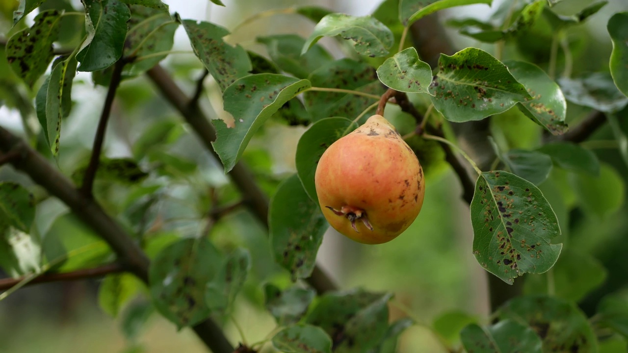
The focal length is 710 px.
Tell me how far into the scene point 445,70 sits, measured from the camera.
40.9 cm or so.
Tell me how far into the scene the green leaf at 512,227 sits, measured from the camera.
39.5 cm or so.
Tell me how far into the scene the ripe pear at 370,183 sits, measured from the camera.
36.4 cm or so.
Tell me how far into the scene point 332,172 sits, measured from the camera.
37.1 cm or so.
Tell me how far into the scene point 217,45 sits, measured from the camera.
43.8 cm or so.
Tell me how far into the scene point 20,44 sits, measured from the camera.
43.1 cm or so.
